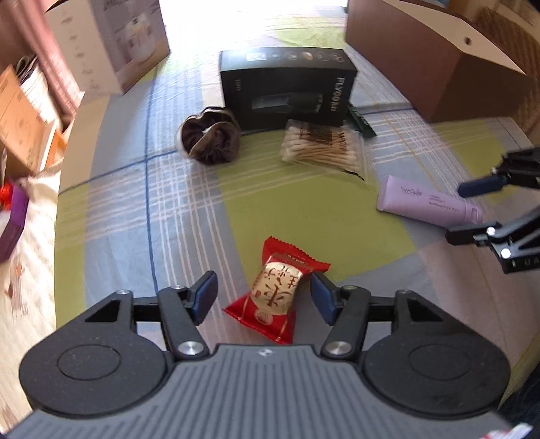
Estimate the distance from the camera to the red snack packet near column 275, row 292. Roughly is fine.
about 143 millimeters
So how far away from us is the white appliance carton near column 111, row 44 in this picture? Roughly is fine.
about 231 millimeters
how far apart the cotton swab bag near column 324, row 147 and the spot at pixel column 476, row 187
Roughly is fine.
about 163 millimeters
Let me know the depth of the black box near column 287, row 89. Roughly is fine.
about 212 millimeters
